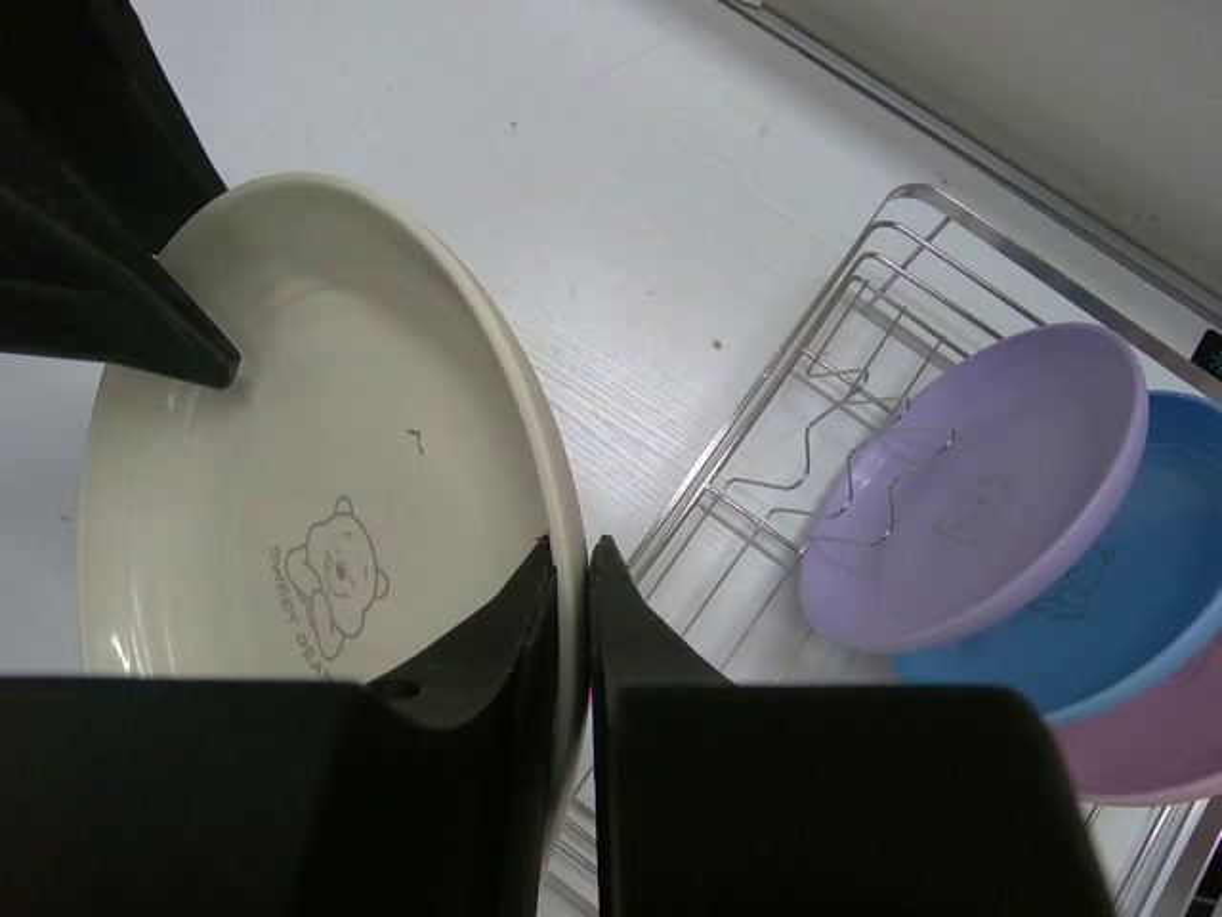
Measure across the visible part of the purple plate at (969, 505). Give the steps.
Real size ≈ 18.3 cm
Edges: (825, 635), (1132, 354)
Size in pixels = √((1132 − 825)² + (635 − 354)²) = 416 px
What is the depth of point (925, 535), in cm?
38.8
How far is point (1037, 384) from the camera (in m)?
0.375
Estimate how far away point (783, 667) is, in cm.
46.1
